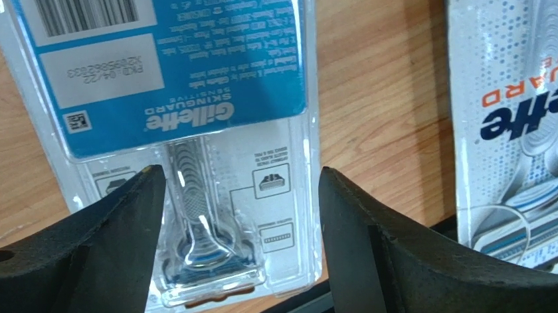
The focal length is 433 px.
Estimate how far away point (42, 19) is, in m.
0.12
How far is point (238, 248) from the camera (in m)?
0.19
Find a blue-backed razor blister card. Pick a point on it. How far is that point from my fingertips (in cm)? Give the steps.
Where the fingertips would meet: at (241, 177), depth ≈ 14.9 cm
Blue-backed razor blister card: at (151, 59), depth ≈ 12.8 cm
Forward = object depth - fingertip depth = 12.8 - 14.9 = -2.1 cm
Right of the fingertips ≈ -2.6 cm
Down from the fingertips ≈ -3.8 cm
Straight-line distance = sqrt(forward^2 + right^2 + down^2) = sqrt((-2.1)^2 + (-2.6)^2 + (-3.8)^2) = 5.1 cm
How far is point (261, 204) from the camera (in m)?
0.19
